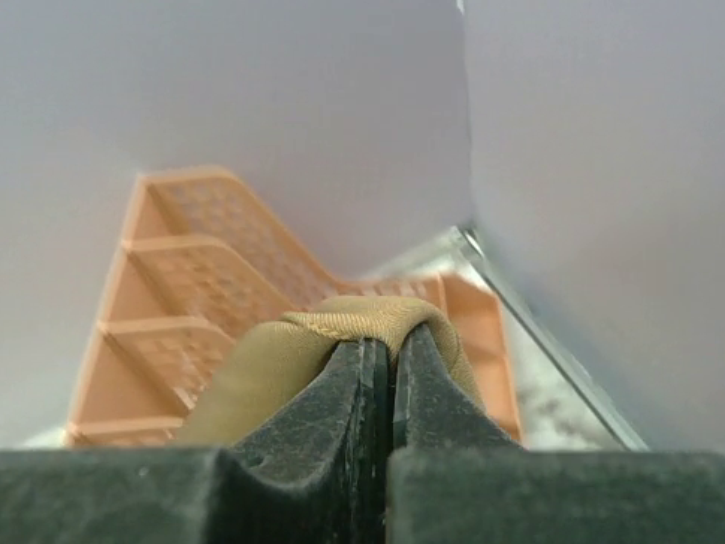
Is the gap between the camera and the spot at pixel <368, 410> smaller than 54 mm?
No.

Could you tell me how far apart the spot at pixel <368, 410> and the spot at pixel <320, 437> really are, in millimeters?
13 mm.

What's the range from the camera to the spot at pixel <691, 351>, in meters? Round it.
0.53 m.

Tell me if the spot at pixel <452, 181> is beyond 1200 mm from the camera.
No.

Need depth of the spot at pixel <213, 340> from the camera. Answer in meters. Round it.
0.51 m.

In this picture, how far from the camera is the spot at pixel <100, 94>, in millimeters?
538 mm.

